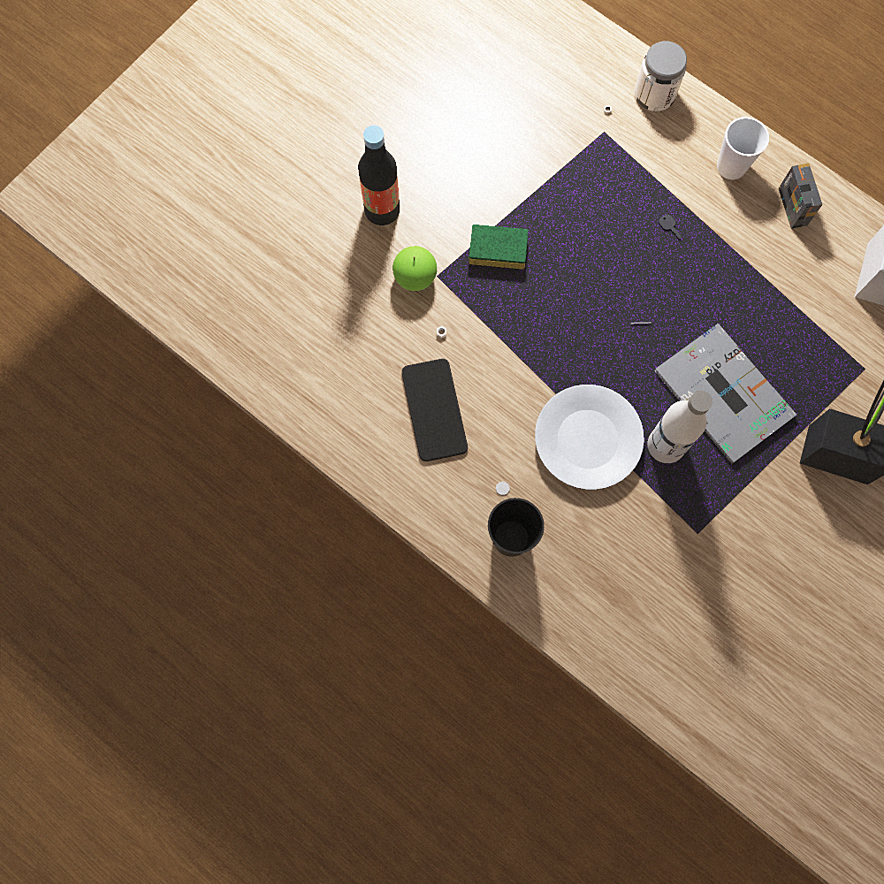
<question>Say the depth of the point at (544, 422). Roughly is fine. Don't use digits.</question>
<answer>One hundred sixty-five centimetres.</answer>
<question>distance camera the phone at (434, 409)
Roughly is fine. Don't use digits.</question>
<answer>One hundred sixty-six centimetres.</answer>
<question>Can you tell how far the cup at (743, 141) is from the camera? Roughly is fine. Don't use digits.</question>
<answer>One hundred seventy-five centimetres.</answer>
